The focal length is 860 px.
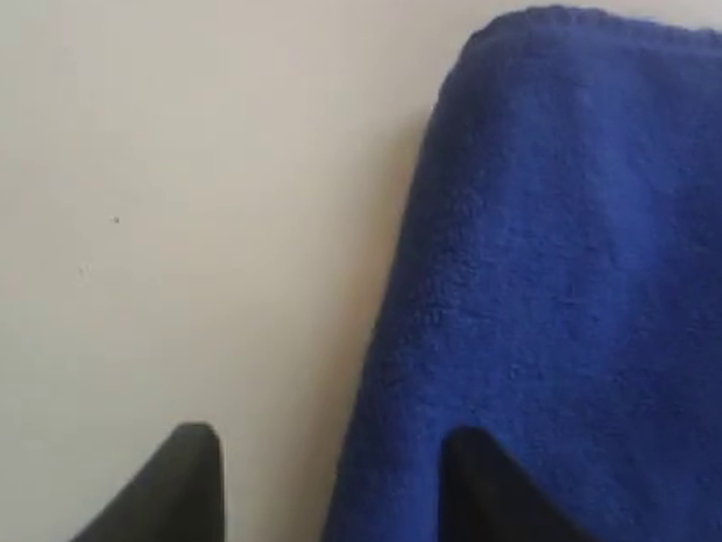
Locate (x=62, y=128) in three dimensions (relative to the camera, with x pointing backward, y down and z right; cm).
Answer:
(-19.4, -3.2, -6.8)

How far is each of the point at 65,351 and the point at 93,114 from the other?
5.6cm

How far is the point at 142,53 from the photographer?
0.665 ft

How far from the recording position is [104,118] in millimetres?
196

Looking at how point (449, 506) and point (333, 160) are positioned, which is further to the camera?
point (333, 160)

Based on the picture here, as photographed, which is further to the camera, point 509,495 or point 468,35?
point 468,35

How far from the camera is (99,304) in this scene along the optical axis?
0.180 meters

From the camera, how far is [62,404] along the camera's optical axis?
172 millimetres

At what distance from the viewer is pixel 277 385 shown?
17.7 centimetres

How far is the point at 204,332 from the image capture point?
0.591ft

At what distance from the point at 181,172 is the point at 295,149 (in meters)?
0.026

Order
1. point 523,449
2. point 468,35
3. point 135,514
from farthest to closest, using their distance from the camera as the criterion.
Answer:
point 468,35, point 523,449, point 135,514

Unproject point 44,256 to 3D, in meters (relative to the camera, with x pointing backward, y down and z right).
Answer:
(-0.183, -0.003, -0.068)

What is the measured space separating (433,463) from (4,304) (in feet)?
0.309

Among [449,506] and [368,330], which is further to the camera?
[368,330]

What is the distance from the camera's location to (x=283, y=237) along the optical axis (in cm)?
18.9

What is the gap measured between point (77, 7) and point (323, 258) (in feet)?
0.285

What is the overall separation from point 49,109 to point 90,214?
1.12 inches

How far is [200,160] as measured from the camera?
194 mm

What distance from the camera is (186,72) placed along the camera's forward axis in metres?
0.202

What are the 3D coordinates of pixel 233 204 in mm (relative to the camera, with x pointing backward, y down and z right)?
(-191, -15, -28)

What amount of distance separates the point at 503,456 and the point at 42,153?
13.2 cm

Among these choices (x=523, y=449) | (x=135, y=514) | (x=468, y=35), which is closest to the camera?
(x=135, y=514)
